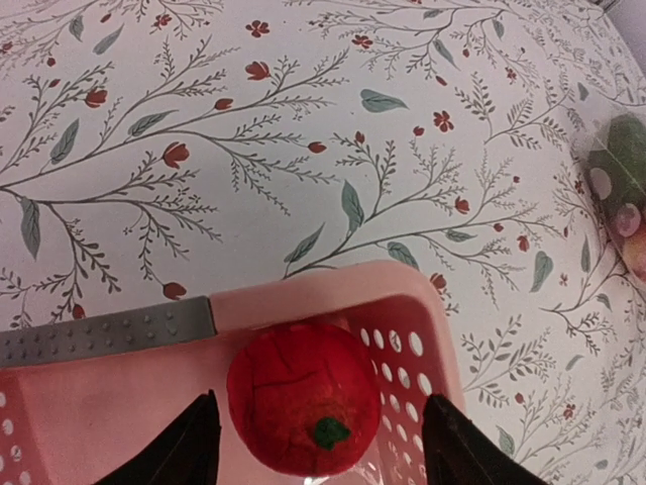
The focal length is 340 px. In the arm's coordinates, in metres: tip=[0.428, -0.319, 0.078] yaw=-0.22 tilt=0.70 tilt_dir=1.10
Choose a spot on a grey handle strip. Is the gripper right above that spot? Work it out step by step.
Grey handle strip: pixel (106, 331)
Spot straight below the gripper: (317, 407)
Error right in the picture ≈ -0.061 m
Error up in the picture ≈ 0.023 m
Picture right, in the arm's axes = (cos(yaw), sin(yaw)) = (cos(-0.22), sin(-0.22)) = (0.976, -0.218)
Picture up, in the arm's axes = (-sin(yaw), cos(yaw)) = (0.218, 0.976)
Move = error right × picture right + error up × picture up = -0.061 × (0.976, -0.218) + 0.023 × (0.218, 0.976) = (-0.055, 0.036) m
New position = tip + move = (0.428, -0.319) + (-0.055, 0.036) = (0.373, -0.283) m
Distance to move = √((-0.055)² + 0.036²) = 0.066 m
Lined up (within 0.02 m)? 0.066 ≥ 0.02, so no
